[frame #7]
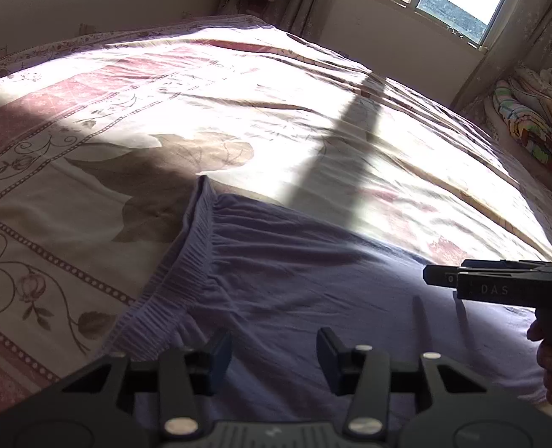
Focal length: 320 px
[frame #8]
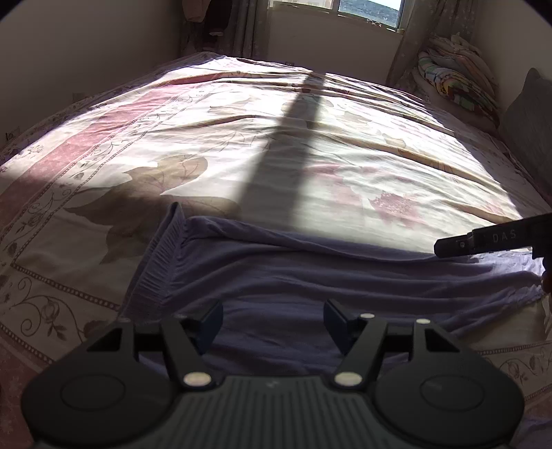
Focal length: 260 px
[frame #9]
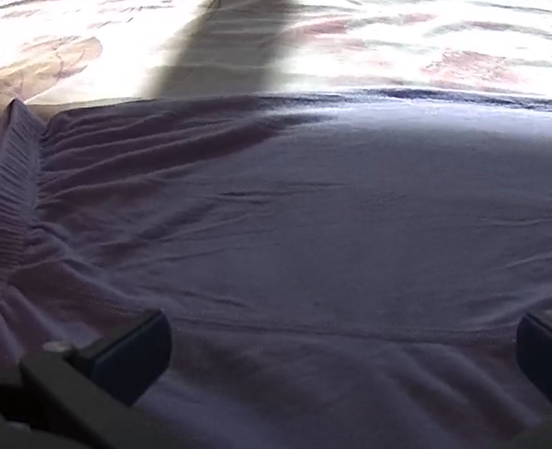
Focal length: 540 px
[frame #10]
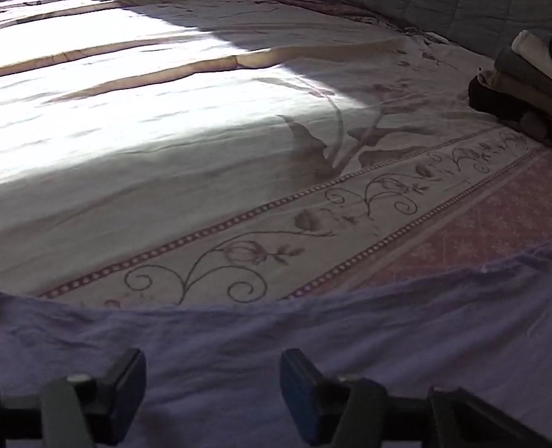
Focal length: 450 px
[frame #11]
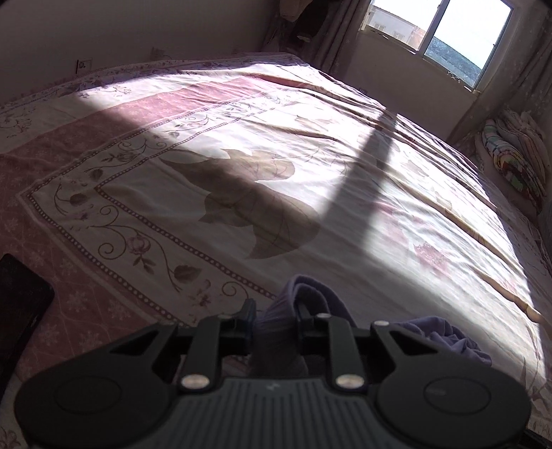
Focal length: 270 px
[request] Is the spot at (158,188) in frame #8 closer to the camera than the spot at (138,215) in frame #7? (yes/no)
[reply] no
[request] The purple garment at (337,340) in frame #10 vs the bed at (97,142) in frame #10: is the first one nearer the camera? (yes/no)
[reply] yes
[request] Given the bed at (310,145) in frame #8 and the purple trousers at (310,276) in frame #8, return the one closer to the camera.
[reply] the purple trousers
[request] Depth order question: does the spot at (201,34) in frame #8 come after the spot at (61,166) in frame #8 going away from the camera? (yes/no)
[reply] yes
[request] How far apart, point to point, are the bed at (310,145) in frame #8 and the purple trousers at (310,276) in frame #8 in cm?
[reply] about 27.5 centimeters
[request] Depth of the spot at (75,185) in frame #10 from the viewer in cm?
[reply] about 28.4 centimeters
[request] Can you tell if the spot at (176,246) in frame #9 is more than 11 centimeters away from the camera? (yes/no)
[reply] yes
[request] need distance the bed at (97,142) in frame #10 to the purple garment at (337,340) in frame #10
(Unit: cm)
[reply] about 25.2 centimeters
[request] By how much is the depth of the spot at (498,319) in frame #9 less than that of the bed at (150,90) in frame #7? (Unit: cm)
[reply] 22.7 centimeters
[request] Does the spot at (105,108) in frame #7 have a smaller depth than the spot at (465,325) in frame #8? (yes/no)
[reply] no
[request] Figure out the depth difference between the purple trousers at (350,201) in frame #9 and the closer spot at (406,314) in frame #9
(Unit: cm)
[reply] about 5.0 centimeters
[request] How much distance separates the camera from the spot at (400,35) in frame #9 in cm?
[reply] about 38.3 centimeters
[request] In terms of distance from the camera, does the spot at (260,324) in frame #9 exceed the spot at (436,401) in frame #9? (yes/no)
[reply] yes
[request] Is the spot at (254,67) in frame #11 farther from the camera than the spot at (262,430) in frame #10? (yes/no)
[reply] yes
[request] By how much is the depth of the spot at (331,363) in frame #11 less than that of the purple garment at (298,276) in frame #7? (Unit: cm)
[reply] 16.5 centimeters
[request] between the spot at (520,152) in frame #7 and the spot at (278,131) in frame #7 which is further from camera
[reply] the spot at (520,152) in frame #7
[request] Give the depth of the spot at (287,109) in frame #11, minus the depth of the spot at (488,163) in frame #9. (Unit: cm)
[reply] 36.3 centimeters
